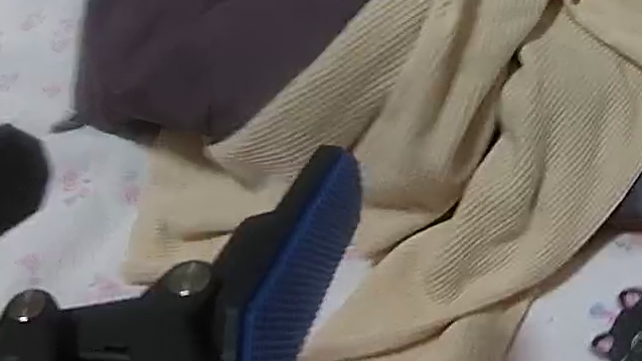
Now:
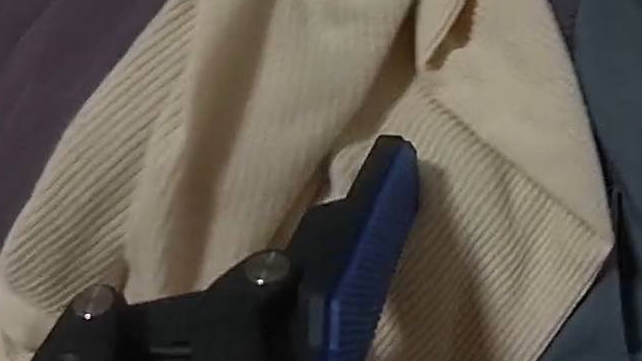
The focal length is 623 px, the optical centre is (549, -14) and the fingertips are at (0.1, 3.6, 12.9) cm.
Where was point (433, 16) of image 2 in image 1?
out of view
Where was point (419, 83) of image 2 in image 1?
[565, 12]
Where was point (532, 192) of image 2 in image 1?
[637, 72]
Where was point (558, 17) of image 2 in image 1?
out of view
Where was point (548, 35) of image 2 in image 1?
out of view
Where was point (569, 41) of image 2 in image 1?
out of view
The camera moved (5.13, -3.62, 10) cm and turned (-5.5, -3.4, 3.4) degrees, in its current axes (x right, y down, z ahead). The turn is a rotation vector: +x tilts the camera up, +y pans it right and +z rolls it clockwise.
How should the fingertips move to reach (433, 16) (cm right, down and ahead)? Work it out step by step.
Match in image 1: out of view, so can't triangulate
Depth ≈ 14.6 cm
Right of the camera = (x - centre x) · depth / focal length = (433 - 549) · 14.6 / 623 = -2.7 cm
Down from the camera = (y - centre y) · depth / focal length = (16 - (-14)) · 14.6 / 623 = 0.7 cm
From the fingertips = (right, down, depth) - fingertips = (-2.7, 0.7, 14.6) - (0.1, 3.6, 12.9) = (-2.8, -2.9, 1.7) cm
If I closed now, would that point be between the fingertips? no
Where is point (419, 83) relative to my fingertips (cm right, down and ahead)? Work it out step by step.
Match in image 1: (565, 12)
Lens distortion: small
Corrected for the turn = (565, 12) rotated by (5.5, 3.4, -3.4) degrees = (602, -50)
Disparity in x = 602 - 419 = 183 px
Pixels from centre = 602 - 549 = 53 px
Depth = (focal length · move right - pixels from centre · move ahead) / disparity = (623 · 5.13 - 53 · 10) / 183 = (3195.99 - 530) / 183 = 2665.99 / 183 = 14.6 cm
Right of the camera = (x - centre x) · depth / focal length = (419 - 549) · 14.6 / 623 = -3.0 cm
Down from the camera = (y - centre y) · depth / focal length = (83 - (-14)) · 14.6 / 623 = 2.3 cm
From the fingertips = (right, down, depth) - fingertips = (-3.0, 2.3, 14.6) - (0.1, 3.6, 12.9) = (-3.1, -1.3, 1.7) cm
If I closed now, would that point be between the fingertips? no
